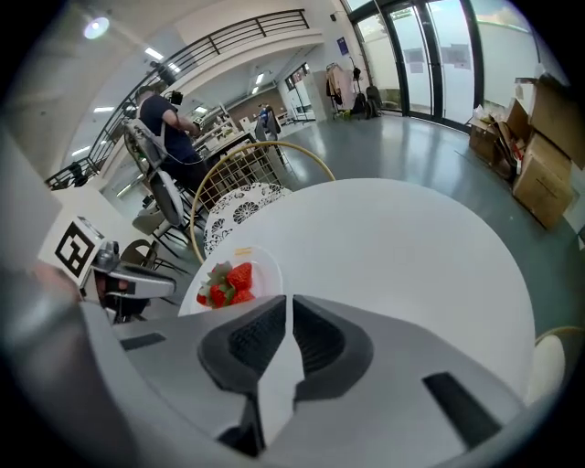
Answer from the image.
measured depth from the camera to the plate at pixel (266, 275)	18 cm
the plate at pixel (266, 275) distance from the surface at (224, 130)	227 cm
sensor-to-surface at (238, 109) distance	362 cm
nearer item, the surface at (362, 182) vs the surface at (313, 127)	the surface at (362, 182)
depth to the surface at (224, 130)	161 cm
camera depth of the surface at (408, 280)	11 cm
